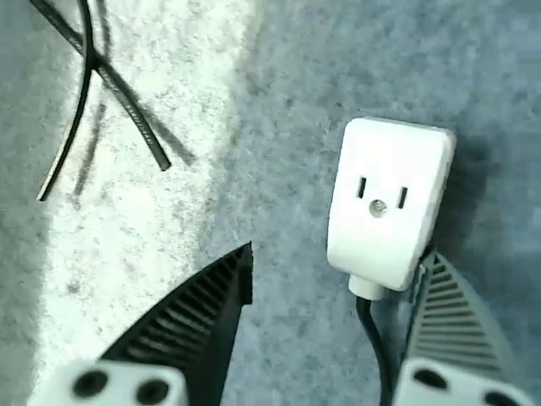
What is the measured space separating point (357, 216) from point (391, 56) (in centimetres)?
5.2

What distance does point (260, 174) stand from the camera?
0.145 meters

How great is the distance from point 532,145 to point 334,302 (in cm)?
8.2

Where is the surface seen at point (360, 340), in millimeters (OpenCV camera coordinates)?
(34, 52, 145)

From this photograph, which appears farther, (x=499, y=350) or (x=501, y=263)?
(x=501, y=263)

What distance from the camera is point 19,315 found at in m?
0.219

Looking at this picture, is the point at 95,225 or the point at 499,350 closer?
the point at 499,350

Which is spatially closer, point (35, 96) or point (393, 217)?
point (393, 217)

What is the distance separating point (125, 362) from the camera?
3.09 inches

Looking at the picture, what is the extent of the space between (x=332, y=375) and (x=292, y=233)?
0.059 metres

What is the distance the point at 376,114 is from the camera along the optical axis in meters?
0.126

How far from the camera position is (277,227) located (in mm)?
147

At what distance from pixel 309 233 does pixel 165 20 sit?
3.85 inches

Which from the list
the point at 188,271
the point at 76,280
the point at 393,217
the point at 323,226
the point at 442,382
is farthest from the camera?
the point at 76,280

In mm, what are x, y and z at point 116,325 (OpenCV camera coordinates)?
(-76, 61, 191)

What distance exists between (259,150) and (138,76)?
0.060m

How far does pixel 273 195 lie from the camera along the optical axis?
0.145 meters

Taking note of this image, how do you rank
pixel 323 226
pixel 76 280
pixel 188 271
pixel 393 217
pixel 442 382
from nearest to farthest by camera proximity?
pixel 442 382 < pixel 393 217 < pixel 323 226 < pixel 188 271 < pixel 76 280

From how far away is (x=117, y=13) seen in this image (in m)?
0.154

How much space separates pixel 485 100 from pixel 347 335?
9.4cm

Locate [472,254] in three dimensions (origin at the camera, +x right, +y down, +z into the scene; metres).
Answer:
(0.066, 0.017, 0.125)

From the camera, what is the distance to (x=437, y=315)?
0.093 m

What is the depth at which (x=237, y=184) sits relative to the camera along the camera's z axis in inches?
5.91
